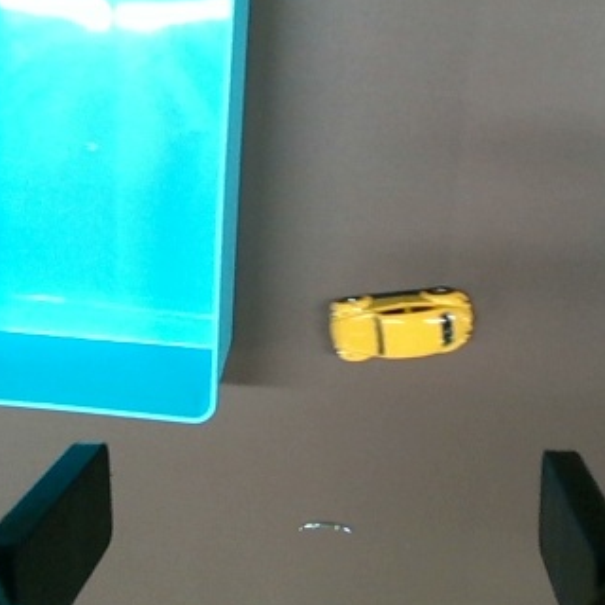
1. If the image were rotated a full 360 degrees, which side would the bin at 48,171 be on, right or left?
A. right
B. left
B. left
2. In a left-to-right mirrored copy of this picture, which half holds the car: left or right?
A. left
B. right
A. left
